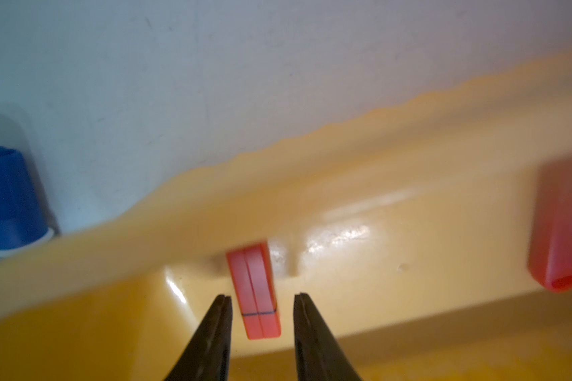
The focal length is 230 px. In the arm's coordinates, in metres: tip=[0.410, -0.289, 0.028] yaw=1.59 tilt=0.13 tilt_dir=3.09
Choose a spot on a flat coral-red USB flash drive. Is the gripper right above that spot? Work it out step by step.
Flat coral-red USB flash drive: at (256, 292)
Spot straight below the gripper: (265, 295)
Gap right in the image ≈ -0.004 m
Gap up in the image ≈ 0.001 m
Image right, in the arm's axes = (cos(yaw), sin(yaw)) = (cos(1.59), sin(1.59)) = (-0.019, 1.000)
Image up, in the arm's axes = (-sin(yaw), cos(yaw)) = (-1.000, -0.019)
Move = gap right × image right + gap up × image up = -0.004 × (-0.019, 1.000) + 0.001 × (-1.000, -0.019) = (-0.001, -0.004) m
Goal = tip + move = (0.410, -0.289) + (-0.001, -0.004) = (0.409, -0.293) m
Distance to move = √((-0.001)² + (-0.004)²) = 0.004 m
Lined up (within 0.02 m)? 0.004 < 0.02, so yes
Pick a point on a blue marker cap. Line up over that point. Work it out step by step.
Blue marker cap: at (5, 198)
Spot straight below the gripper: (265, 295)
Gap right in the image ≈ -0.094 m
Gap up in the image ≈ 0.045 m
Image right, in the arm's axes = (cos(yaw), sin(yaw)) = (cos(1.59), sin(1.59)) = (-0.019, 1.000)
Image up, in the arm's axes = (-sin(yaw), cos(yaw)) = (-1.000, -0.019)
Move = gap right × image right + gap up × image up = -0.094 × (-0.019, 1.000) + 0.045 × (-1.000, -0.019) = (-0.043, -0.095) m
Goal = tip + move = (0.410, -0.289) + (-0.043, -0.095) = (0.367, -0.384) m
Distance to move = √((-0.043)² + (-0.095)²) = 0.104 m
Lined up before moving (within 0.02 m)? 0.104 ≥ 0.02, so no
